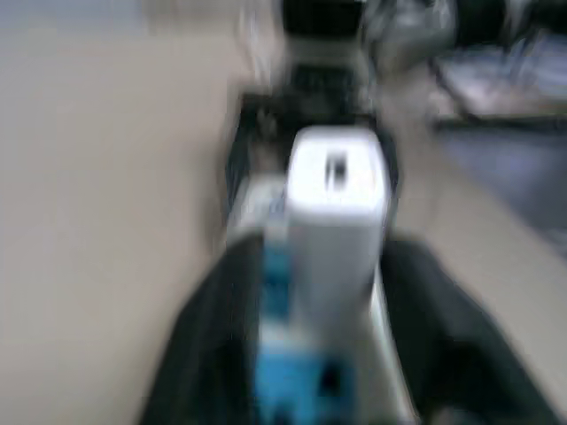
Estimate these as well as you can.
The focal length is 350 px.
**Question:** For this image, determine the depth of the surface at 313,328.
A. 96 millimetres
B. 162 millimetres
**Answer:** A. 96 millimetres

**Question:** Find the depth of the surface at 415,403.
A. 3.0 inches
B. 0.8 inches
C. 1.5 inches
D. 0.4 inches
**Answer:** A. 3.0 inches

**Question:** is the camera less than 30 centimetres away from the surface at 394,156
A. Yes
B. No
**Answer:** A. Yes

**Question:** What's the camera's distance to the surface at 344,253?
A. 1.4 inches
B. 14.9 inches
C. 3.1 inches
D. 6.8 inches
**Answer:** C. 3.1 inches

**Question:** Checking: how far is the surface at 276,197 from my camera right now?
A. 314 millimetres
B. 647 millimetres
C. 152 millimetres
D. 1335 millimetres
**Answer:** C. 152 millimetres

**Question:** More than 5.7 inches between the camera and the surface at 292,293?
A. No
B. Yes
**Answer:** A. No

